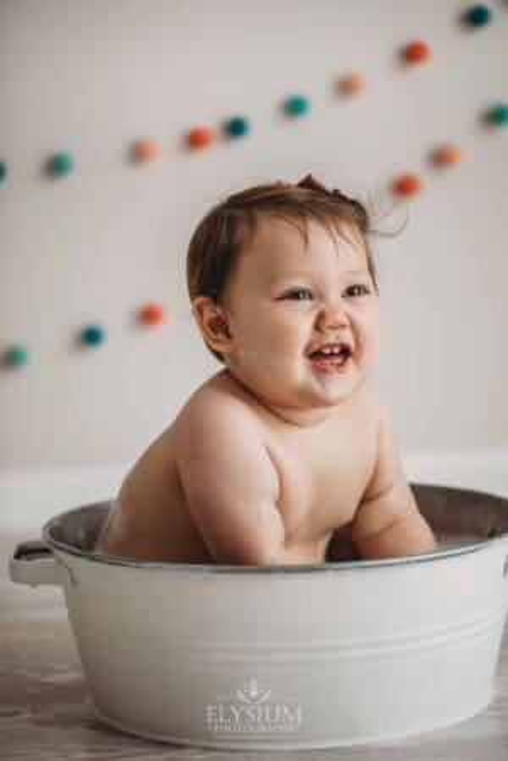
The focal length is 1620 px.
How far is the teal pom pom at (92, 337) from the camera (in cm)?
164.4
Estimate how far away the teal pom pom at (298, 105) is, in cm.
165.5
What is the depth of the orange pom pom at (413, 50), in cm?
166.5
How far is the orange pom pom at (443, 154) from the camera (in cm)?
167.2
